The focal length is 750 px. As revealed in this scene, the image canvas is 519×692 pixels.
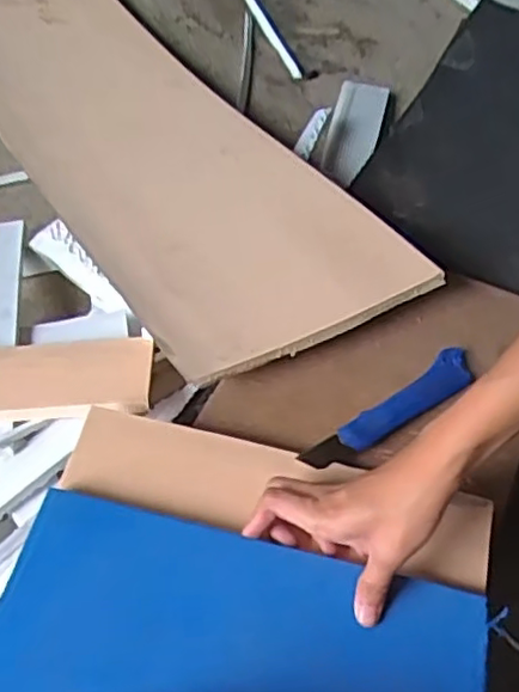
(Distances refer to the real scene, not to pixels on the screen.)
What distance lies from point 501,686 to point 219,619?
21.6 cm

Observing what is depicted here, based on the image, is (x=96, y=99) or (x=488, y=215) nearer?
(x=488, y=215)

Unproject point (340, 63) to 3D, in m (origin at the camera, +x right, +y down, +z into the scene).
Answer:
(0.107, -0.371, 1.028)

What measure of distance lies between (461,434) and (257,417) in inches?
7.29

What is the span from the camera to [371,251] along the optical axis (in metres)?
0.624

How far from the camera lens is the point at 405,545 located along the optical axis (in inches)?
16.13

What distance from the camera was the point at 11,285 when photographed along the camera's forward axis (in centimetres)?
66.7

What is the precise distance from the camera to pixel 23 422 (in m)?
0.547

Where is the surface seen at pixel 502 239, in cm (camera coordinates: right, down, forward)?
(22.3, -9.6, 69.4)

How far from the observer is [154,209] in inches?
26.19

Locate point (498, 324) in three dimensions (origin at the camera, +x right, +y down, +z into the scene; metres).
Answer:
(0.193, -0.017, 0.607)

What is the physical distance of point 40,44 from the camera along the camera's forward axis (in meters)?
0.918

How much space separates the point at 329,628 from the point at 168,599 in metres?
0.099

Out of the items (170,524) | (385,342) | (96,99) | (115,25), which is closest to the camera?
(170,524)

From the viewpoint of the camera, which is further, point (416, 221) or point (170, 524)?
point (416, 221)

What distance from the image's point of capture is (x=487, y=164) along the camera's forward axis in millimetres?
803

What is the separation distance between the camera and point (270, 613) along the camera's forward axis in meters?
0.436

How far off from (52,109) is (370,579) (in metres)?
0.615

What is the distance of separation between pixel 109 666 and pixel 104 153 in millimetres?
485

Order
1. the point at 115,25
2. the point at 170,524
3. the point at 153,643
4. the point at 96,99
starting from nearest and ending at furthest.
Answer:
the point at 153,643, the point at 170,524, the point at 96,99, the point at 115,25

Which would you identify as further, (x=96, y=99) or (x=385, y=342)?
(x=96, y=99)

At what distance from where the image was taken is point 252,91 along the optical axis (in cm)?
97.0

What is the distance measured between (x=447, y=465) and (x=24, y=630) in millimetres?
258
